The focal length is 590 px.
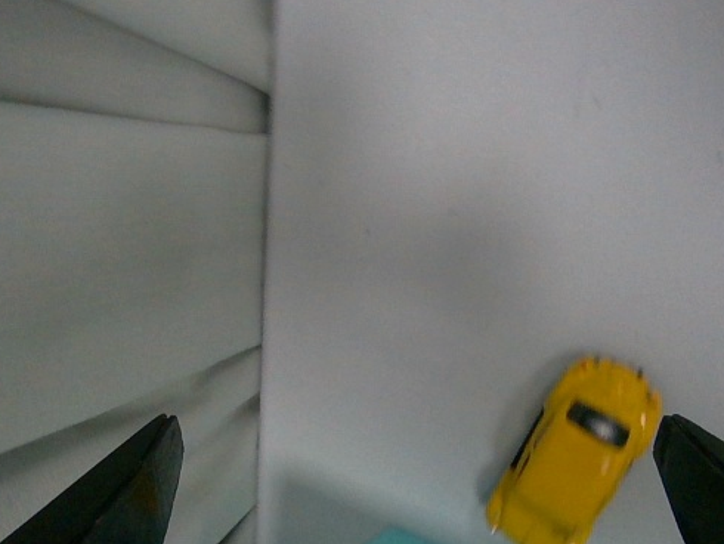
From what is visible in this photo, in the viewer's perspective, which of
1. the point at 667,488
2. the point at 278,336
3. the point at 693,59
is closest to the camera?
the point at 667,488

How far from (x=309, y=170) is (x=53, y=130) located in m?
0.15

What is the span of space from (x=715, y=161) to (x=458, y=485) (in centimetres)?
20.1

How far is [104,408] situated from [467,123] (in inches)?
8.47

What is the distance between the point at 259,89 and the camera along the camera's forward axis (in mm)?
348

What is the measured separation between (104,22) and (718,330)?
28.8cm

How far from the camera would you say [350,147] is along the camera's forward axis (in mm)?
329

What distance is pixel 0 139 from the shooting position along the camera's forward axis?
0.19m

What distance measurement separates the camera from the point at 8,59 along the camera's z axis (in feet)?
0.67

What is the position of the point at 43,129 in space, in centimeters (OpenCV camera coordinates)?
(-11.3, -5.0, 20.8)

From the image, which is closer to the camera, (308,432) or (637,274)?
(637,274)

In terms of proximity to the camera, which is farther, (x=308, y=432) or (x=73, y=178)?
(x=308, y=432)

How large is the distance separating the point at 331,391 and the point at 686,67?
243 mm

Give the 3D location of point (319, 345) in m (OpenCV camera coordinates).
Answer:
(-0.025, 0.044, 0.352)

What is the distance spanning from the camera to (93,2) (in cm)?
21.9

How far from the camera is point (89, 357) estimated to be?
0.765 feet

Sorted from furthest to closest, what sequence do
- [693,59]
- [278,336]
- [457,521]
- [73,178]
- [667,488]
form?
[278,336], [457,521], [693,59], [73,178], [667,488]

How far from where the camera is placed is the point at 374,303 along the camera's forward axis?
332mm

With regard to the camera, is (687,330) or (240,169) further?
(240,169)

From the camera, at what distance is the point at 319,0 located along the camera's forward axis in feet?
1.07

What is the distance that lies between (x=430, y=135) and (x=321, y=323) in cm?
12.5

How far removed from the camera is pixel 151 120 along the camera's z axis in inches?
10.39

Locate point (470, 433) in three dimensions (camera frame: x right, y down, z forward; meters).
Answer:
(0.058, 0.086, 0.312)
